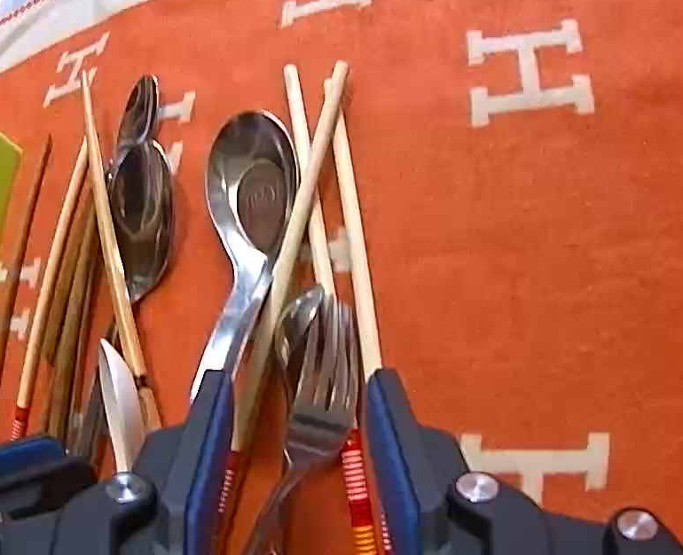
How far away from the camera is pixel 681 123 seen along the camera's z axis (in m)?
0.156

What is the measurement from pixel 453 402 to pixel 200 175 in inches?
5.58

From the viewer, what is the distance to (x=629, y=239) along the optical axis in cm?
15.6

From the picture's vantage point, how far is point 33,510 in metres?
0.144

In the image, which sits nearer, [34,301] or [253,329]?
[253,329]

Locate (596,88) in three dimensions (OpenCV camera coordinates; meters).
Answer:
(0.093, -0.066, 0.172)

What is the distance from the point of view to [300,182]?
0.655ft

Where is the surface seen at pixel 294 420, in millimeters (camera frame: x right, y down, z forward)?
(-15, 46, 171)

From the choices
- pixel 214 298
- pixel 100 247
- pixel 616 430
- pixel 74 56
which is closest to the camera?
pixel 616 430

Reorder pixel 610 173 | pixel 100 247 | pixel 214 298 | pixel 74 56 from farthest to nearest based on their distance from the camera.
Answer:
pixel 74 56 → pixel 100 247 → pixel 214 298 → pixel 610 173

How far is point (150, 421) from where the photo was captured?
19.4 cm

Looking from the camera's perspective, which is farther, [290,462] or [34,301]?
[34,301]

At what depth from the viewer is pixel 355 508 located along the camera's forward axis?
16.1 centimetres

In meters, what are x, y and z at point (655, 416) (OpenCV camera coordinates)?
(0.094, 0.042, 0.139)

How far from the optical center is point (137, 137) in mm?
241

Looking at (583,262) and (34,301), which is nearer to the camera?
(583,262)

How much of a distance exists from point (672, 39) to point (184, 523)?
0.215 meters

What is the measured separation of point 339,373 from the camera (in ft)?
0.571

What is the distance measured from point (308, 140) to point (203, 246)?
0.060 meters

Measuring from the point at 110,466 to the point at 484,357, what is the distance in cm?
15.6

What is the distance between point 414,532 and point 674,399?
10.8cm

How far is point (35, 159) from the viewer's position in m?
0.286

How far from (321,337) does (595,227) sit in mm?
96
